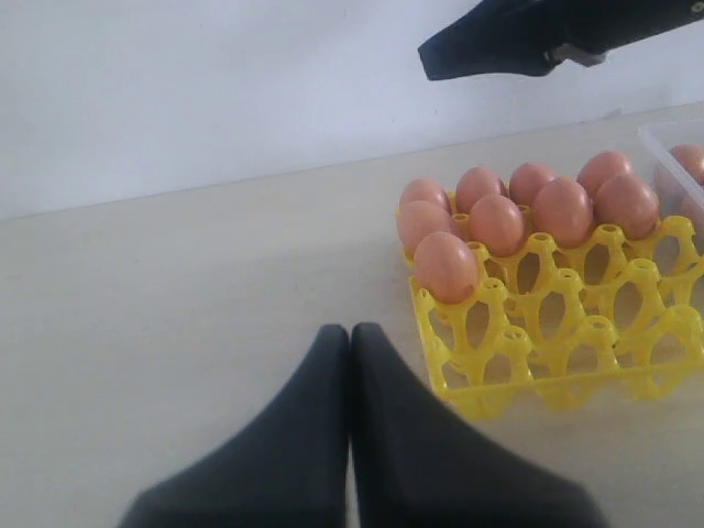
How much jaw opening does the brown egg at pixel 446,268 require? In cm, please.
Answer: I'd say 4.6 cm.
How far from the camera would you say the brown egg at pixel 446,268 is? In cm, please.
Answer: The depth is 34.8 cm.
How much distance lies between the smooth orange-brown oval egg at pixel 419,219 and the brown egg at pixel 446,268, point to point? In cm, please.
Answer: Best guess: 6.6 cm.
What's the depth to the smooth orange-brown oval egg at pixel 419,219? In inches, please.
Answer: Its depth is about 15.9 in.
